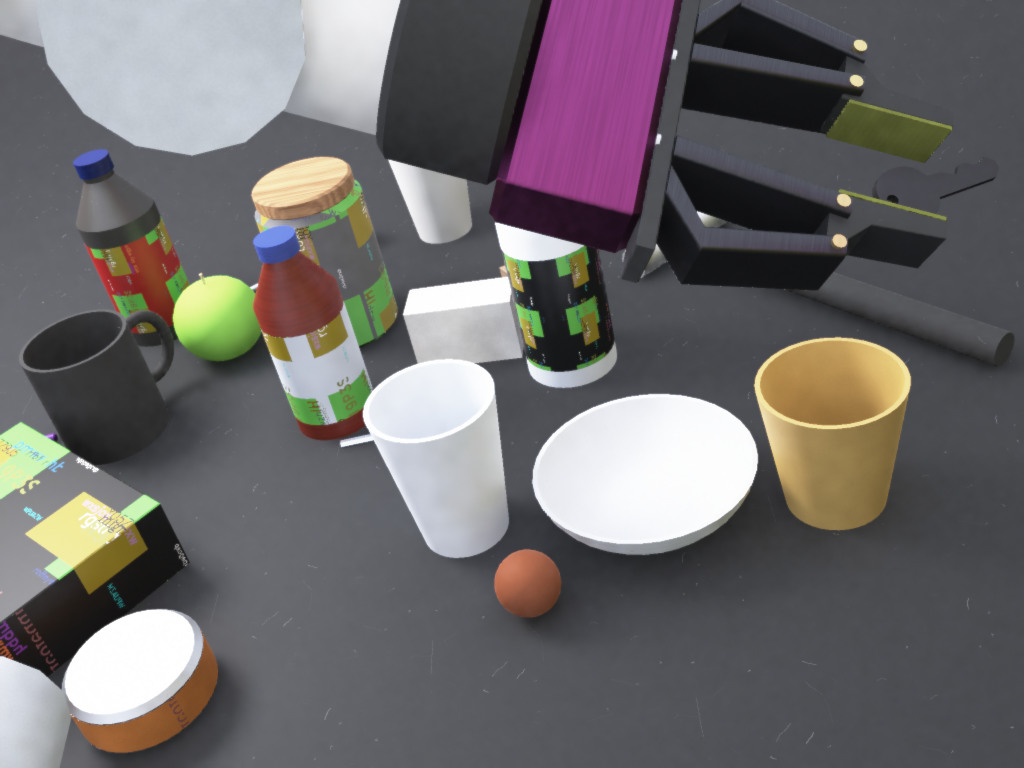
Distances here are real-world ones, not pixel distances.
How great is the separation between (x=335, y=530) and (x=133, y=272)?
0.355 m

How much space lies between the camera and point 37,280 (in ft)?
3.920

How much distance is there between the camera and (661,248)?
364 millimetres

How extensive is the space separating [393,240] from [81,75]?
776 mm

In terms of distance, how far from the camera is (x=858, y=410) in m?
0.708

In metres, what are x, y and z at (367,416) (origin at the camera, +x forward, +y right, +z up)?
(0.694, -0.088, -0.020)

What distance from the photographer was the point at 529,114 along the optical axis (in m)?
0.350

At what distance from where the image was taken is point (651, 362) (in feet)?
2.842

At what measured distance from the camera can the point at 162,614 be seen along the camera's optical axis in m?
0.696

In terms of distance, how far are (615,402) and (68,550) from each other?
0.369 meters

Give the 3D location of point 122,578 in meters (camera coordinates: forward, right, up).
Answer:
(0.744, -0.254, -0.127)

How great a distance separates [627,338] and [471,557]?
0.250 meters

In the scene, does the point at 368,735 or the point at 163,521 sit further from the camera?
the point at 163,521

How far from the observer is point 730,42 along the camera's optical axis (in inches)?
15.60

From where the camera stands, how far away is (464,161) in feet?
1.168

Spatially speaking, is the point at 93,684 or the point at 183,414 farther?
the point at 183,414

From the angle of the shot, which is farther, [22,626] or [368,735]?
[22,626]
